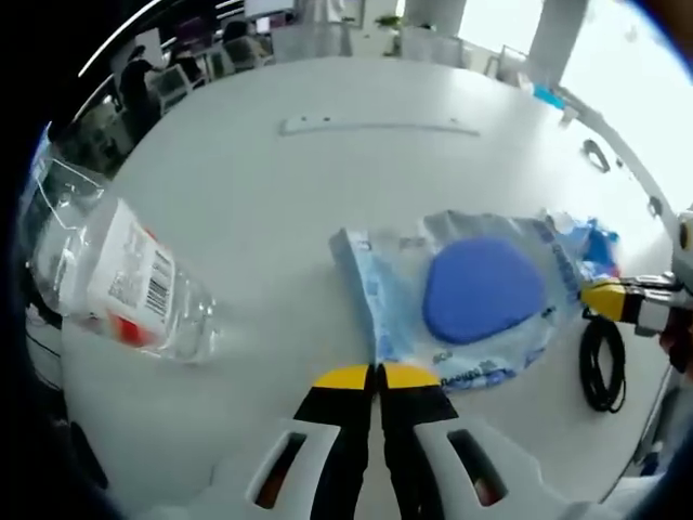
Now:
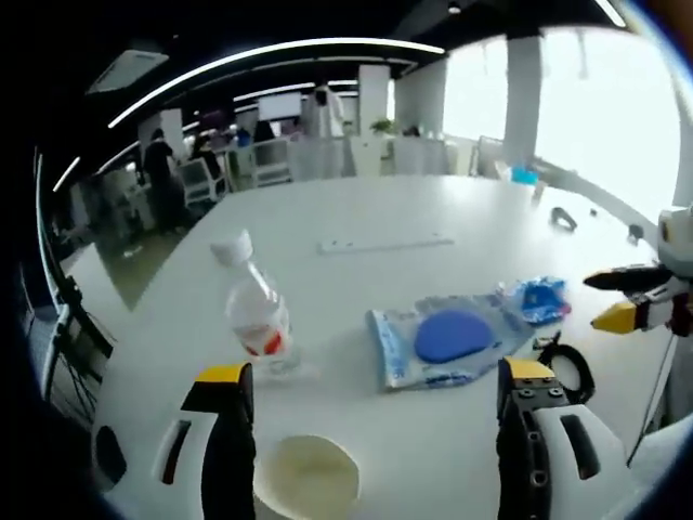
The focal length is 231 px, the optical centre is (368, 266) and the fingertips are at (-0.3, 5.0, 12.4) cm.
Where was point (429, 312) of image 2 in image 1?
[449, 238]
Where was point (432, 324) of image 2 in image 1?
[453, 262]
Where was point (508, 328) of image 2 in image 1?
[562, 285]
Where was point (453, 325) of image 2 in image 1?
[486, 266]
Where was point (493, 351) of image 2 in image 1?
[542, 323]
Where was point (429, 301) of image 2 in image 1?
[449, 217]
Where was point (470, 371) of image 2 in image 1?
[512, 359]
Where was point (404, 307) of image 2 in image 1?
[407, 225]
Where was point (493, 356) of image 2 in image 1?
[542, 334]
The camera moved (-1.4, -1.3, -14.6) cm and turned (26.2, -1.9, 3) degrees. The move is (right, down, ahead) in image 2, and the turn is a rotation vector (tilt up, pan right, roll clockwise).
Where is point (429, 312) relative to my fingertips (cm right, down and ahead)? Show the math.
In image 1: (449, 238)
Lens distortion: small
With the camera's turn undone = (449, 238) rotated by (-26.2, 1.9, -3) degrees = (463, 342)
Parallax in x = 463 - 429 = 34 px
Pixels from centre = 463 - 368 = 95 px
Depth = (focal length * move right - pixels from centre * move ahead) / parallax = (231 * (-1.4) - 95 * (-14.6)) / 34 = (-323.4 - (-1387)) / 34 = 1063.6 / 34 = 31.3 cm
Right of the camera ≈ 8.6 cm
Down from the camera ≈ 6.6 cm
From the fingertips = (right, down, depth) - fingertips = (8.6, 6.6, 31.3) - (-0.3, 5.0, 12.4) = (8.9, 1.6, 18.9) cm
Between the fingers? no
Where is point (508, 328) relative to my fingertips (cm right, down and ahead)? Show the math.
In image 1: (562, 285)
Lens distortion: too large to triangulate
Depth ≈ 27.2 cm
Right of the camera ≈ 19.7 cm
Down from the camera ≈ 8.8 cm
From the fingertips = (right, down, depth) - fingertips = (19.7, 8.8, 27.2) - (-0.3, 5.0, 12.4) = (20.0, 3.8, 14.8) cm
Between the fingers? no
